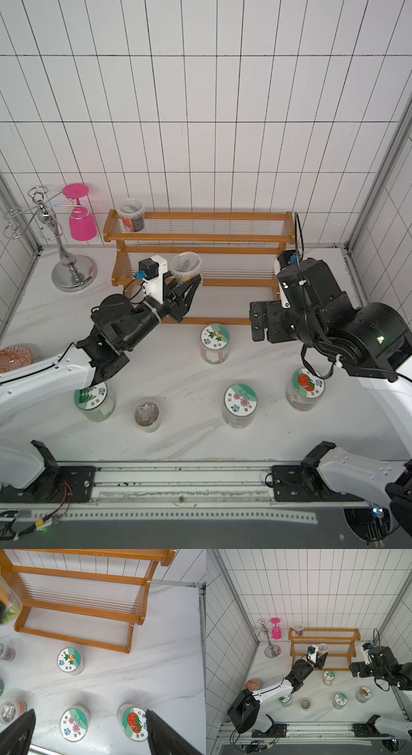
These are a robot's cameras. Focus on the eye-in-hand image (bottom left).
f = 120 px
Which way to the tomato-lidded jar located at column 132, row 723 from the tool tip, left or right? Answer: Right, that's it.
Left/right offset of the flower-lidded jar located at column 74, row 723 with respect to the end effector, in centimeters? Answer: Roughly 4 cm left.
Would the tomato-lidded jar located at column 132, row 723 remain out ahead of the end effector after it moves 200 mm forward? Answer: no
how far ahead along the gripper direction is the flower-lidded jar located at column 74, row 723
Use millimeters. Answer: 145 mm forward.
